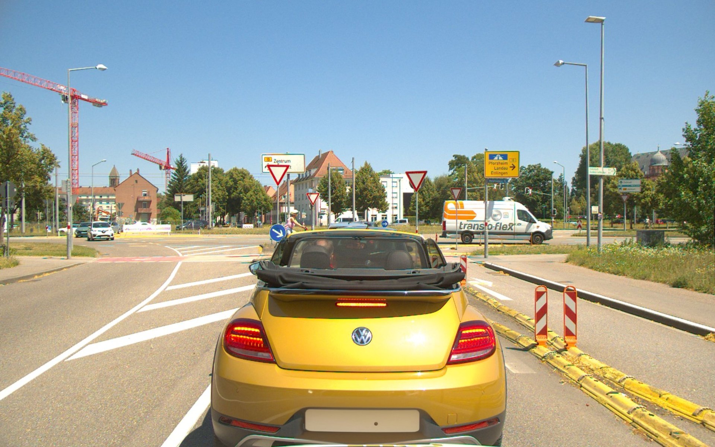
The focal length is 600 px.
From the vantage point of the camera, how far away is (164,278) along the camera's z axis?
1680cm

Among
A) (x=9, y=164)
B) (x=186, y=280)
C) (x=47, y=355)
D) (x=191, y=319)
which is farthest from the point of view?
(x=9, y=164)

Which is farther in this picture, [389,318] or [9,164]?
[9,164]

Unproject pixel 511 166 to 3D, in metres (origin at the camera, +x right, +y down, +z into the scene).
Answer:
(6.34, -2.18, 25.81)

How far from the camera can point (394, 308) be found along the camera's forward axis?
11.3 feet

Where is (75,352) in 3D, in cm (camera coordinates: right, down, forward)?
(-348, 152, 726)

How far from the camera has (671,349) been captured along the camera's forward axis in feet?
24.4

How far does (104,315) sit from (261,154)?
15313 millimetres

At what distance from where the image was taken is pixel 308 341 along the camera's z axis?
329cm

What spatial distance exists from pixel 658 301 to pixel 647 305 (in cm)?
58

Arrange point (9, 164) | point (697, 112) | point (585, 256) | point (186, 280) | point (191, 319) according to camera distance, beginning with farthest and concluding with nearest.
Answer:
point (9, 164)
point (697, 112)
point (585, 256)
point (186, 280)
point (191, 319)

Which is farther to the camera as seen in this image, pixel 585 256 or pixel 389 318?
pixel 585 256

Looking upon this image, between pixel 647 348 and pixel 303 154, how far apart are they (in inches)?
764

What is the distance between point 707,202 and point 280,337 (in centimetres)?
2536

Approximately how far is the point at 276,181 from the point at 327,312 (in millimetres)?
18207

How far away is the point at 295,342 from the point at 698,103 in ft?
82.5

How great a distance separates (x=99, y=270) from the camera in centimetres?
2054

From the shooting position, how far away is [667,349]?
744 centimetres

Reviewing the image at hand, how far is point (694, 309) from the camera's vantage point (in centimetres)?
987

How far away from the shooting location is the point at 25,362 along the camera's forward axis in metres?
6.77

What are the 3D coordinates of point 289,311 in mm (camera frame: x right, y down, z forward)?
(-417, 499, 3418)

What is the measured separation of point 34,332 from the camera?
28.8ft

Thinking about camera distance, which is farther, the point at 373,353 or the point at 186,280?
the point at 186,280
